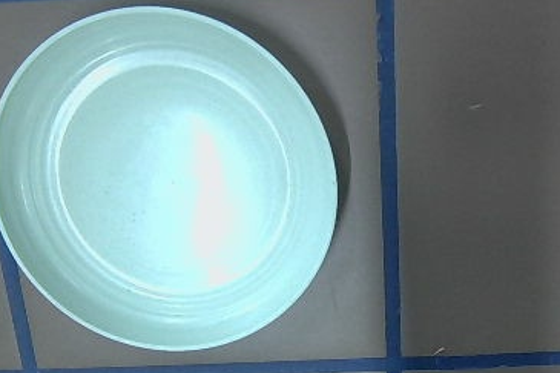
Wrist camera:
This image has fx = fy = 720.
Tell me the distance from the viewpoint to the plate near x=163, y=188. ~16.8 inches
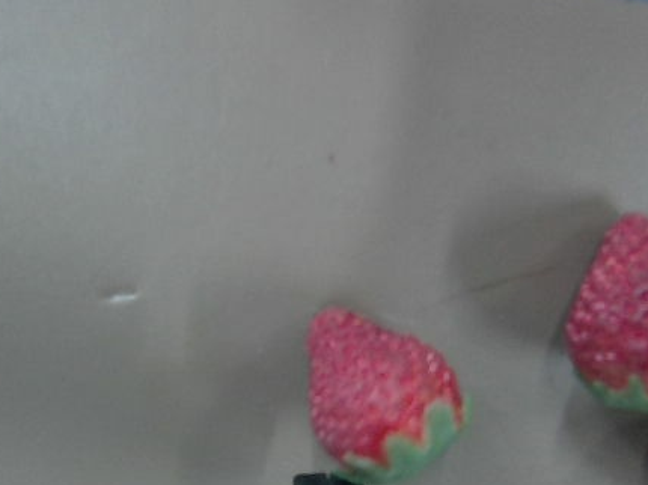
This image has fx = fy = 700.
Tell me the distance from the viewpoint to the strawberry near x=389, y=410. ~5.2 inches
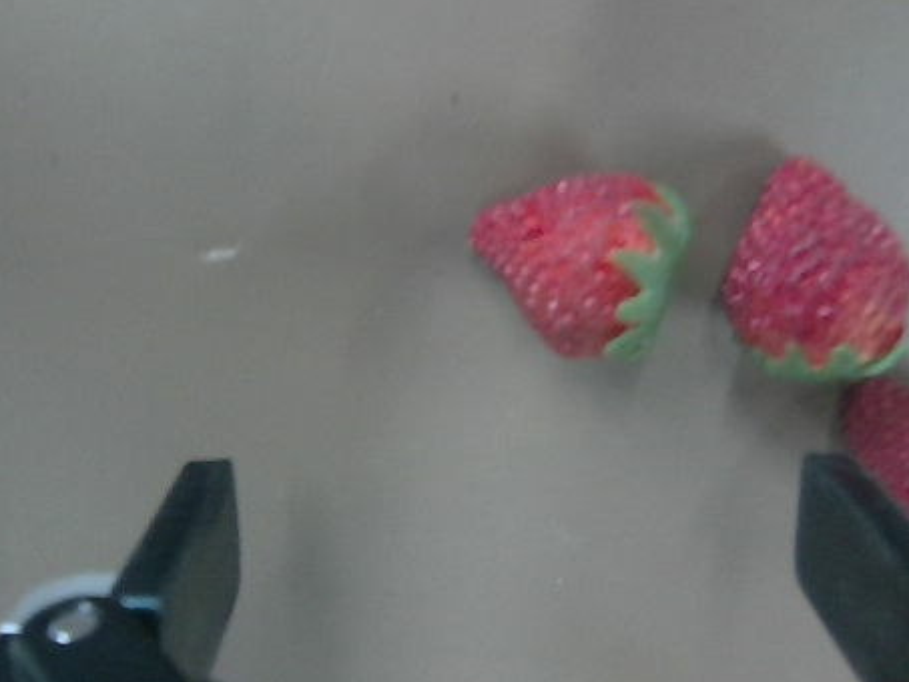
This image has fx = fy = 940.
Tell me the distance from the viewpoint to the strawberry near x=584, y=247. ~5.9 inches
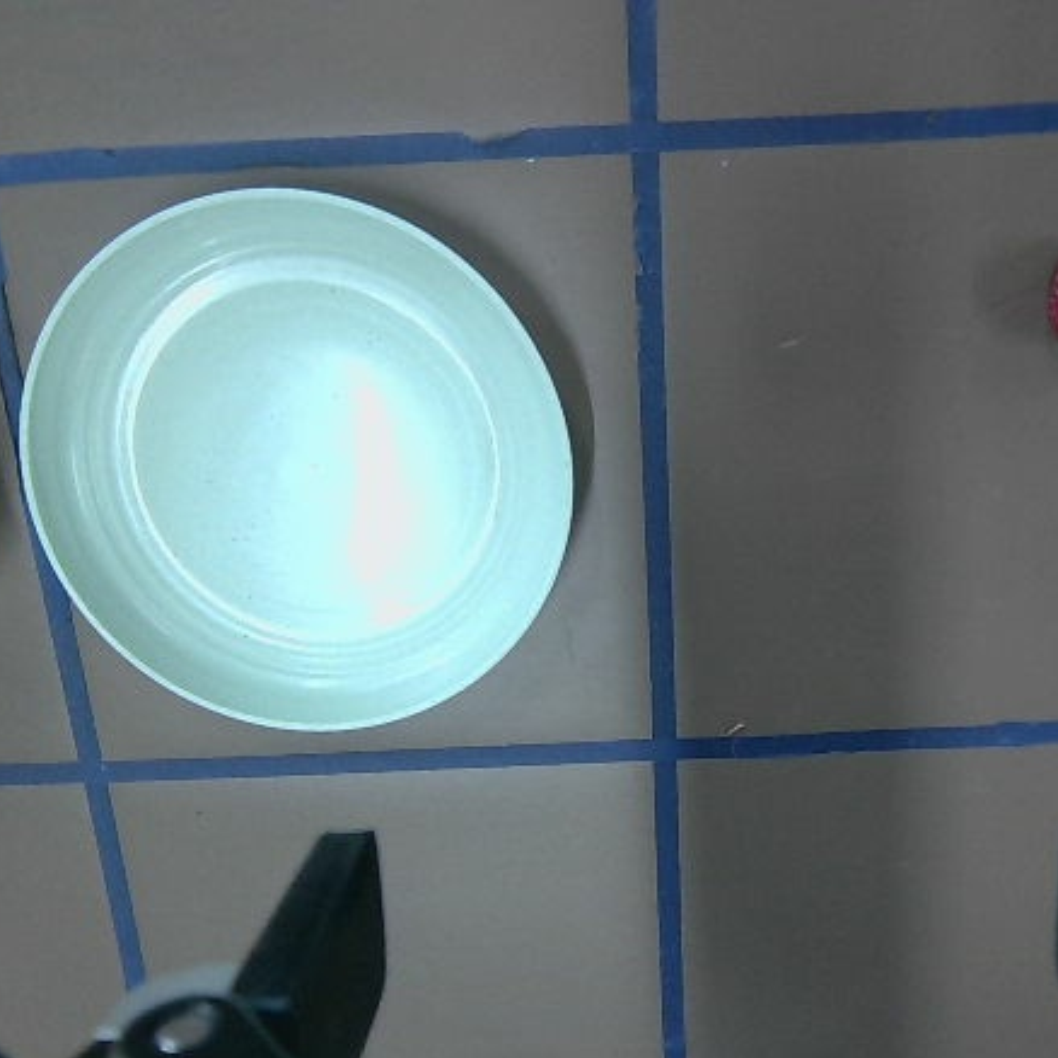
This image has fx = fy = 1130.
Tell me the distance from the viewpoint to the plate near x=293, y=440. ~16.6 inches
